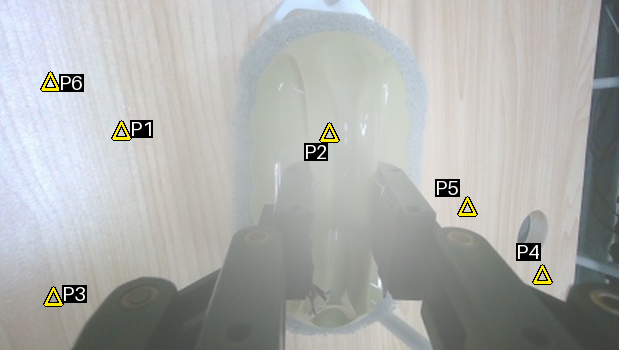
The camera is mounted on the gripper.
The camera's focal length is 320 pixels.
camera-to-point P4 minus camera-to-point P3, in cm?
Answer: About 18.8 cm
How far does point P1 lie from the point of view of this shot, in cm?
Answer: About 15.0 cm
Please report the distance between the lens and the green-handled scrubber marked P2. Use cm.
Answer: About 9.6 cm
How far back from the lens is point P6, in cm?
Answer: About 13.6 cm
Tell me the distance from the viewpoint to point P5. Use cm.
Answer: About 26.6 cm
